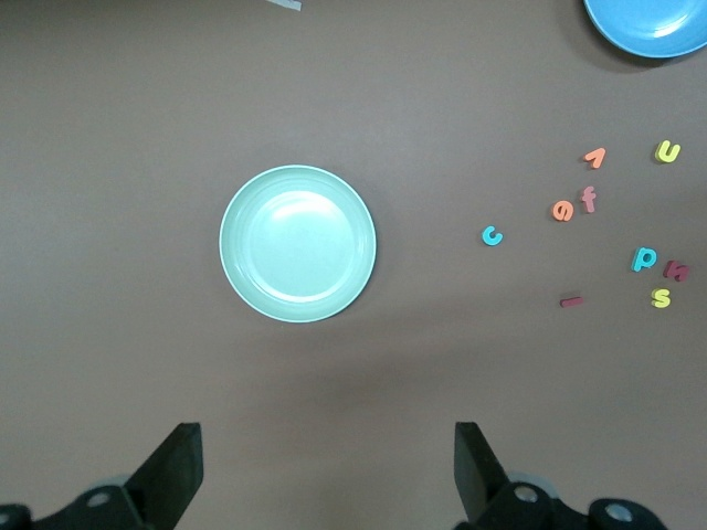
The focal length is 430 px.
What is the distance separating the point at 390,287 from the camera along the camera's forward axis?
0.56 metres

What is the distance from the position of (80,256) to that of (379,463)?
19.44 inches

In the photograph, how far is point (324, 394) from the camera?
22.97 inches

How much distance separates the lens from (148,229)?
56.2 cm

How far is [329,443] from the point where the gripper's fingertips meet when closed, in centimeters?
46.4

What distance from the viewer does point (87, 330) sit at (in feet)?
1.90

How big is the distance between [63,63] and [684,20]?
2.527ft

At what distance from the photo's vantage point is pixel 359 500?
0.60 meters

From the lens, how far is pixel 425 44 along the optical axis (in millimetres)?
528

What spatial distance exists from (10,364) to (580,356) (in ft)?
2.56

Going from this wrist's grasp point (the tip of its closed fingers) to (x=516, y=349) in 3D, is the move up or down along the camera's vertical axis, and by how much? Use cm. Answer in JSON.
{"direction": "down", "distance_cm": 4.5}

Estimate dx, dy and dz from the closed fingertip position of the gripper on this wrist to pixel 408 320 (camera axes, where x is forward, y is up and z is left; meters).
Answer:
(0.406, -0.005, -0.078)

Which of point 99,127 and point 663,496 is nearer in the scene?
point 99,127

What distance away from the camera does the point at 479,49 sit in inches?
20.77

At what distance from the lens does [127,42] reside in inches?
21.02

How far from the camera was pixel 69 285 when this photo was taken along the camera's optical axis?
572 millimetres

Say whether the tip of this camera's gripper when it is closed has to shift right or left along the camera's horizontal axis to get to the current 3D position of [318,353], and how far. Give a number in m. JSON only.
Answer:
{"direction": "left", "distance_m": 0.041}

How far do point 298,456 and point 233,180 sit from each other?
38.7 cm

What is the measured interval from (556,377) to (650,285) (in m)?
0.17

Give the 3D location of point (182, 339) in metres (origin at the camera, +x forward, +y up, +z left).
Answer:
(0.578, -0.094, 0.236)

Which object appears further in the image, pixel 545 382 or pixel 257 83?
pixel 545 382

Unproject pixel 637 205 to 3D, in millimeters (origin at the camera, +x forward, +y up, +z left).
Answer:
(547, 82, -362)

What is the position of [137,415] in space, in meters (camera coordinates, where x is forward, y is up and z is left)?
(0.592, -0.203, 0.306)

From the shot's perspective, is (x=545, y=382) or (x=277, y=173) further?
(x=545, y=382)

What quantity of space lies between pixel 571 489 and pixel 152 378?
60.2cm
